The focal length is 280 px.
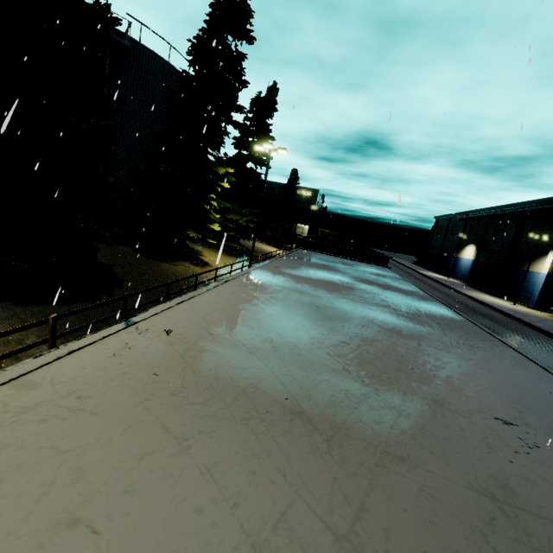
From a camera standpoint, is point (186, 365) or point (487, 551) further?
point (186, 365)

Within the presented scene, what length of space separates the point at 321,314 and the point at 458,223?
272ft

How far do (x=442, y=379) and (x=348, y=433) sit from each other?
78 centimetres

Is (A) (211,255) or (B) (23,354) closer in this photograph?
(B) (23,354)

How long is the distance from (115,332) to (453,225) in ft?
285

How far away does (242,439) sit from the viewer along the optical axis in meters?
0.76

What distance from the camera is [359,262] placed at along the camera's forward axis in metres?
7.12

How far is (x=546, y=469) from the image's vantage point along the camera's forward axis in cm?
88

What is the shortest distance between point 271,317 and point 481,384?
45.9 inches

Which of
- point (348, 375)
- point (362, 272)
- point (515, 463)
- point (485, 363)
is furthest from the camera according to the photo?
point (362, 272)

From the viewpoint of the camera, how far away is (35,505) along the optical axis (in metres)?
0.51

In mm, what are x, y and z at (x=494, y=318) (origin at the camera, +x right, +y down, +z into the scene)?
(21403, 4111, 27125)

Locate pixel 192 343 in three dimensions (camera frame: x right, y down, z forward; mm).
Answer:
(-373, 297, 1226)

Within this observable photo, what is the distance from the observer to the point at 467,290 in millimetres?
44219

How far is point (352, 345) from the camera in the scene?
158 centimetres

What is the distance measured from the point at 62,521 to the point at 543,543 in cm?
102

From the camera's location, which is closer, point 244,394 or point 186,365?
point 244,394

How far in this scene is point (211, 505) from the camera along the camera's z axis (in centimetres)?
57

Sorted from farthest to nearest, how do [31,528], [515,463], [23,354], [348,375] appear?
1. [23,354]
2. [348,375]
3. [515,463]
4. [31,528]

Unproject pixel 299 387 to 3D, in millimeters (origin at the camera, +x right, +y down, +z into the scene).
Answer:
(87, 424, 1056)

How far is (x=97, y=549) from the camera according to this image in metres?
0.47

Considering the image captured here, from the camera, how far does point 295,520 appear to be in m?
0.58

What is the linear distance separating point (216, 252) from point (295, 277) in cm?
2412
